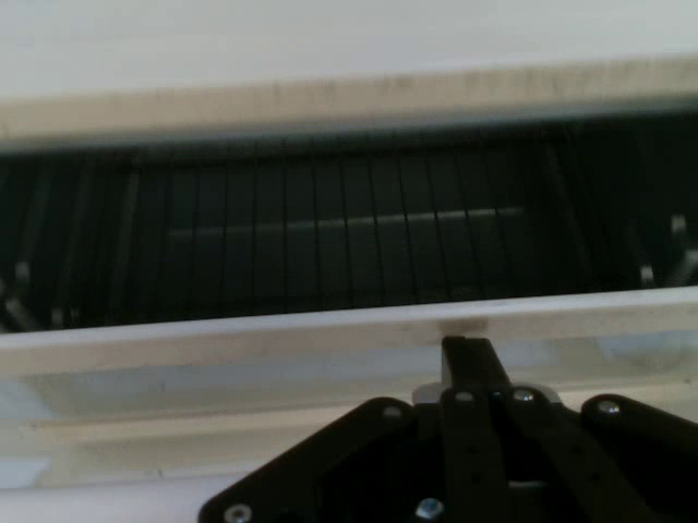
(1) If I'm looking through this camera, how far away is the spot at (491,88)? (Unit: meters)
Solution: 0.212 m.
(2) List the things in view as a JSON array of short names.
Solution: ["black gripper", "dark open compartment", "thin wire-like bars", "pale front edge", "pale upper panel"]
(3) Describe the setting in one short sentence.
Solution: It is a close-up of a pale, somewhat stained appliance-like unit with a dark interior.
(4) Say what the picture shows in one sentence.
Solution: A black robot gripper is held near the pale front edge of an open, dark compartment with thin wire-like bars inside.
